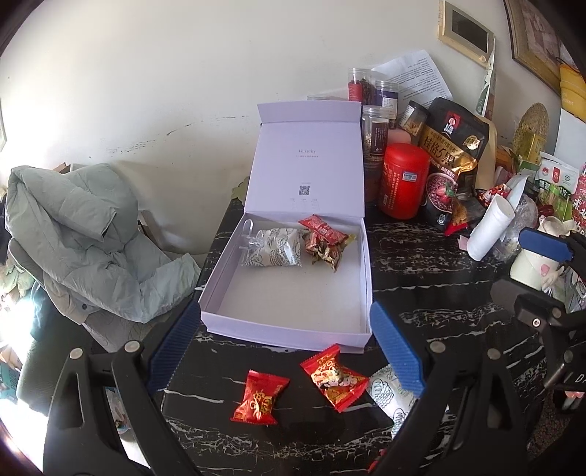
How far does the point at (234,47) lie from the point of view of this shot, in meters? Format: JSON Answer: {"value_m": 0.422}
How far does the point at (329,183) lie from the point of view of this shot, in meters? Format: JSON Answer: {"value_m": 0.408}
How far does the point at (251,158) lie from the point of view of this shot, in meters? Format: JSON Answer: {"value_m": 0.631}
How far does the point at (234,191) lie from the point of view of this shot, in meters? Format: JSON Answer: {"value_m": 0.610}
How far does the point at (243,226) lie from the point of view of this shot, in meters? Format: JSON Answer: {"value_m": 0.409}
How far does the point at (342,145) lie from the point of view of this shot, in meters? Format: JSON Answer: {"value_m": 0.426}
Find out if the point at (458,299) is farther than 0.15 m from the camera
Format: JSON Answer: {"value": true}
